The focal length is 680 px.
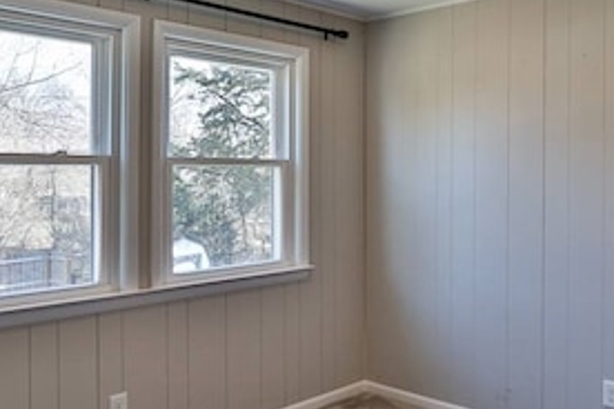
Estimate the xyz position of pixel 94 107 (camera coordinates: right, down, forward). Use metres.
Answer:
(-0.90, -0.44, 3.28)

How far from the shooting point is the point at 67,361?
125 inches

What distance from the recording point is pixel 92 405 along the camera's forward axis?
326 centimetres

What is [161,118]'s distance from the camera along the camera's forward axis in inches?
134

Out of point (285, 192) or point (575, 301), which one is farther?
point (285, 192)

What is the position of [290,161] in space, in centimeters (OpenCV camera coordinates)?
(-7, -25, 396)

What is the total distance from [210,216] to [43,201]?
803 millimetres

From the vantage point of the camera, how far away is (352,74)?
4189mm

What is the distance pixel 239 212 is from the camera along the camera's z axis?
3.82 metres

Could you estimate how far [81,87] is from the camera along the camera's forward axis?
3.25 meters

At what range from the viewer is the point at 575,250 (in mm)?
3192

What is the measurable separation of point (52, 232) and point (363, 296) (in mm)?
1868

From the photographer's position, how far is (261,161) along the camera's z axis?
3.86 m

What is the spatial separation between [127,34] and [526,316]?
2.36 meters

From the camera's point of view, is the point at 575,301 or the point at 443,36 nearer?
the point at 575,301

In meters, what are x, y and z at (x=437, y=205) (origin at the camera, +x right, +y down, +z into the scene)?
(0.76, 0.01, 3.86)

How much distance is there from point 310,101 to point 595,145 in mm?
1660

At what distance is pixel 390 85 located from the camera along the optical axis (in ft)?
13.5

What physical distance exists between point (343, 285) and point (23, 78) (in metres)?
2.04

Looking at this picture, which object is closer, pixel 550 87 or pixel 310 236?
pixel 550 87

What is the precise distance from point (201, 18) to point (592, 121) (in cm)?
200
